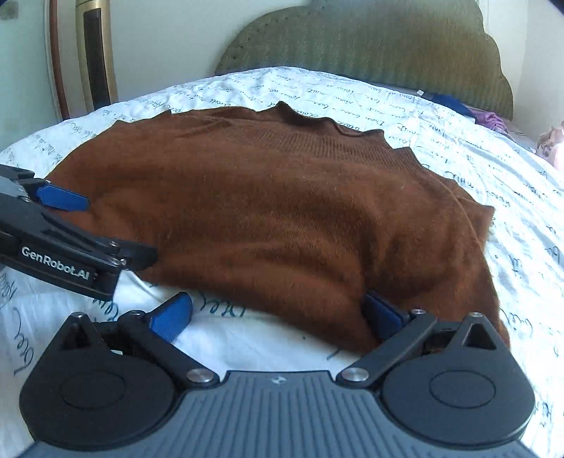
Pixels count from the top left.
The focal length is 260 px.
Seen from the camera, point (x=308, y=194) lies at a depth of 7 in.
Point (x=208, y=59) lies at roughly 35 in from the camera.
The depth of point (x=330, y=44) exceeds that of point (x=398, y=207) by 28 in.
